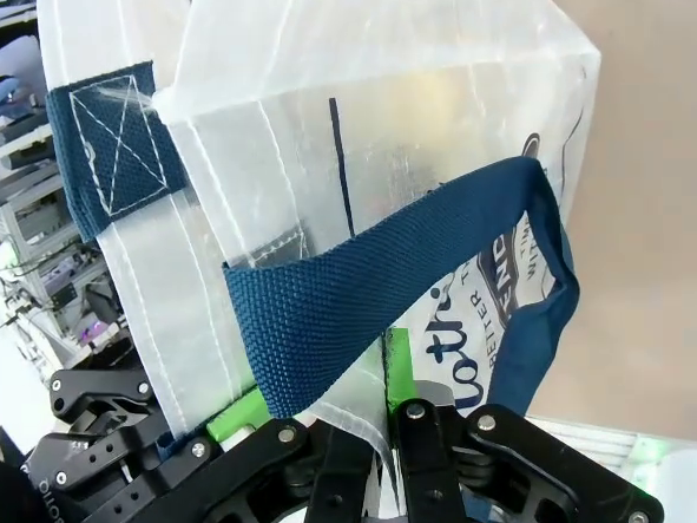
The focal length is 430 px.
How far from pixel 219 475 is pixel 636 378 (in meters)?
0.391

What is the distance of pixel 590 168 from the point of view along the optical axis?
0.930 ft

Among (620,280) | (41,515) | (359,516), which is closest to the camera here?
(359,516)

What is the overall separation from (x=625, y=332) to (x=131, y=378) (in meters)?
0.371

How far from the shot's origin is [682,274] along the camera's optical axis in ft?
0.899

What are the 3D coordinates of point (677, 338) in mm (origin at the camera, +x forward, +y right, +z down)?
(294, 289, 68)

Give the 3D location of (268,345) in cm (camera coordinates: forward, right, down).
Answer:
(9.0, -1.7, 1.8)

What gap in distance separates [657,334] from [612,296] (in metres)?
0.060

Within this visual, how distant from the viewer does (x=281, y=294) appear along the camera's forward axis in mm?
89

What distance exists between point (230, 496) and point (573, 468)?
0.074 meters

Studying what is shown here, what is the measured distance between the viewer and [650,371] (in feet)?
1.044

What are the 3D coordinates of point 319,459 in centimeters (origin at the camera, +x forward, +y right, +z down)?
(9.2, -0.7, 4.6)

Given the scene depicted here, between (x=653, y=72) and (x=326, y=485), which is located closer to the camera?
(x=326, y=485)

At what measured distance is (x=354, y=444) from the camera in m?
0.093

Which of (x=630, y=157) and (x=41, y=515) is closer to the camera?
(x=41, y=515)

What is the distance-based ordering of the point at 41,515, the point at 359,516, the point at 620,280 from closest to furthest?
the point at 359,516
the point at 41,515
the point at 620,280

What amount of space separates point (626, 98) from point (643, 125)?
0.077 feet

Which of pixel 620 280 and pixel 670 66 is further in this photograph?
pixel 620 280

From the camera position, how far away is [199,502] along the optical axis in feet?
0.245

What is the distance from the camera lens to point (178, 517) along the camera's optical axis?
2.74 inches

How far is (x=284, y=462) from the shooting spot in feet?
0.294

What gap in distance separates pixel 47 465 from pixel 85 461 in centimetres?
2.3

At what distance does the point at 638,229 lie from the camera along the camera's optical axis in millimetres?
282
